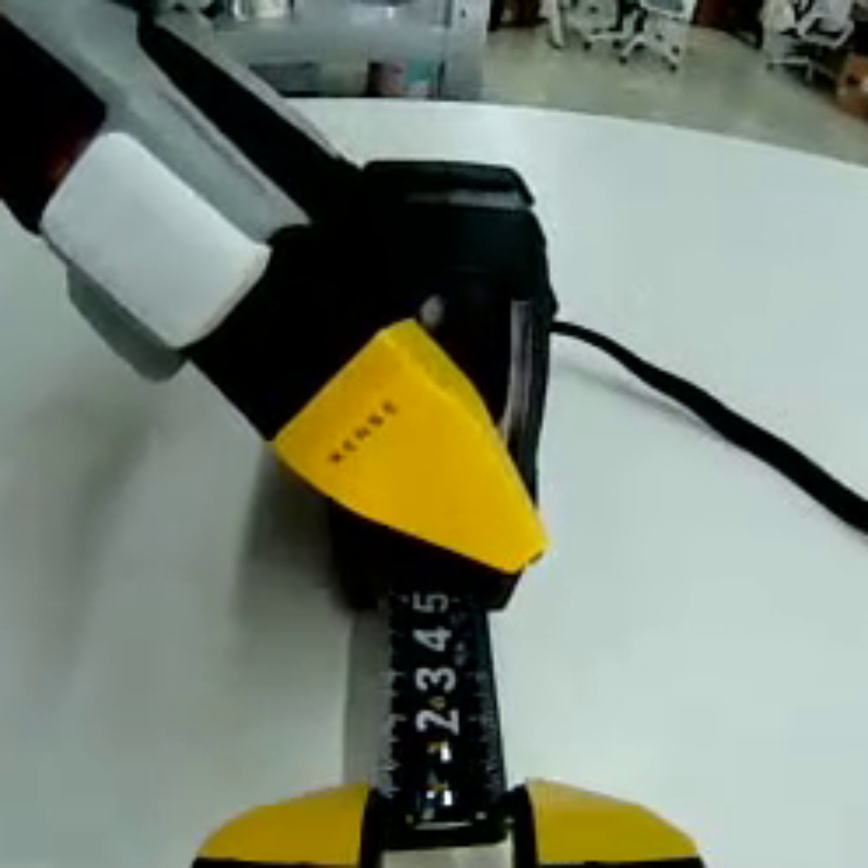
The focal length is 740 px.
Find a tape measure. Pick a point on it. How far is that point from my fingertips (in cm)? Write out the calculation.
Where the fingertips would meet: at (479, 776), depth ≈ 12.5 cm
Tape measure: at (439, 782), depth ≈ 12.3 cm
Forward = object depth - fingertip depth = 12.3 - 12.5 = -0.2 cm
Right of the fingertips ≈ -0.7 cm
Down from the fingertips ≈ 0.0 cm
Distance = √(forward² + right² + down²) = √((-0.2)² + (-0.7)² + 0.0²) = 0.7 cm
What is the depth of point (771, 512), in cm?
20.8
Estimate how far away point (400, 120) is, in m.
0.436
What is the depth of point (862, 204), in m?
0.425
